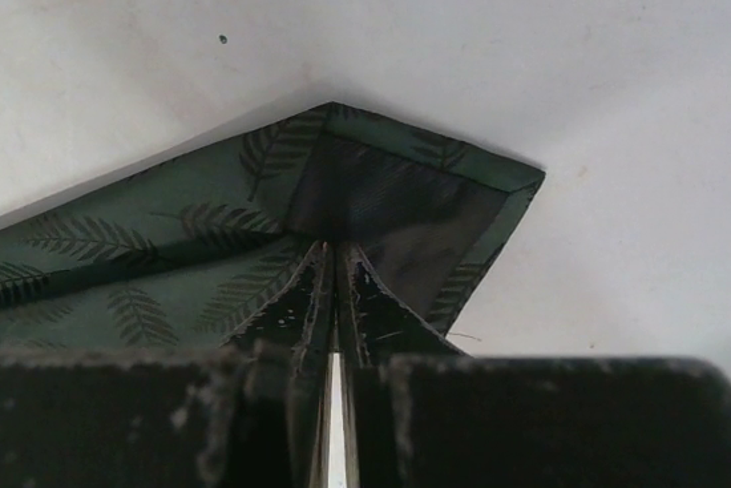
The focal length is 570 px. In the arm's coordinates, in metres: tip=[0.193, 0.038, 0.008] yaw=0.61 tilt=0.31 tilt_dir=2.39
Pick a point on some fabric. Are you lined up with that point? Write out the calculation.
Fabric: pixel (146, 266)
Spot straight below the gripper: (336, 238)
Gap right in the image ≈ -0.052 m
Gap up in the image ≈ -0.008 m
Image right, in the arm's axes = (cos(yaw), sin(yaw)) = (cos(0.61), sin(0.61)) = (0.820, 0.573)
Image up, in the arm's axes = (-sin(yaw), cos(yaw)) = (-0.573, 0.820)
Move = gap right × image right + gap up × image up = -0.052 × (0.820, 0.573) + (-0.008) × (-0.573, 0.820) = (-0.038, -0.036) m
Goal = tip + move = (0.193, 0.038) + (-0.038, -0.036) = (0.155, 0.002) m
Length of the move = √((-0.038)² + (-0.036)²) = 0.052 m
Lined up (within 0.02 m)? 0.052 ≥ 0.02, so no
